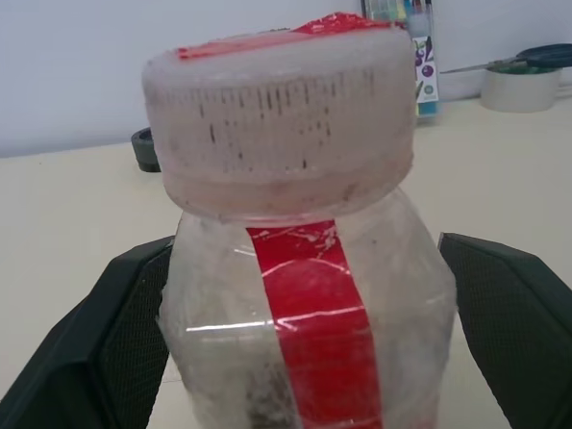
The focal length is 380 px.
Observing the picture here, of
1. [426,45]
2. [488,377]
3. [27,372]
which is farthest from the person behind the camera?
[426,45]

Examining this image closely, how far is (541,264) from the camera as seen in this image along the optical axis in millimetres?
71

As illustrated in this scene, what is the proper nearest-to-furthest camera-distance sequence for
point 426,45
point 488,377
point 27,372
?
point 27,372, point 488,377, point 426,45

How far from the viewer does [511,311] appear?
0.072 meters

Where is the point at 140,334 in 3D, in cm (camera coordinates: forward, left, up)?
(7.0, 2.7, -2.2)

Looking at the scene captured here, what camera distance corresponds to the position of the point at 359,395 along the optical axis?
0.067 metres

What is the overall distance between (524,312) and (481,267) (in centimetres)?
1.3

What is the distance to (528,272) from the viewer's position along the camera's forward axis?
0.069 metres

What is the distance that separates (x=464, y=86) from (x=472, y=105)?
3.7 centimetres

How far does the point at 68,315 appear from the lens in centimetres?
6.6

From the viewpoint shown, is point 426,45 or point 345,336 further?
point 426,45

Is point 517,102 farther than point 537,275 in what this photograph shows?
Yes

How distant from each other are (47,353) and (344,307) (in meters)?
0.047

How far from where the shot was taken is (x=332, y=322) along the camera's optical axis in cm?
6.0

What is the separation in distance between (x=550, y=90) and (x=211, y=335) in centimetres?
55.7

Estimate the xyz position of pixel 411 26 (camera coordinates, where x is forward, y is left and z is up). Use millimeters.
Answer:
(466, -156, 233)

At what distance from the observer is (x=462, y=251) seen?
0.280ft

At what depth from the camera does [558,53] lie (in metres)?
0.486

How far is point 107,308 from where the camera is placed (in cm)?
6.4

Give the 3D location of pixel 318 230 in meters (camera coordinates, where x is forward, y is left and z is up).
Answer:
(0.066, -0.006, -0.003)

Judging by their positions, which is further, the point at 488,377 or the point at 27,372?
the point at 488,377

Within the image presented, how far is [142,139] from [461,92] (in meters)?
0.442

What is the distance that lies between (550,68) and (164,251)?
562 mm
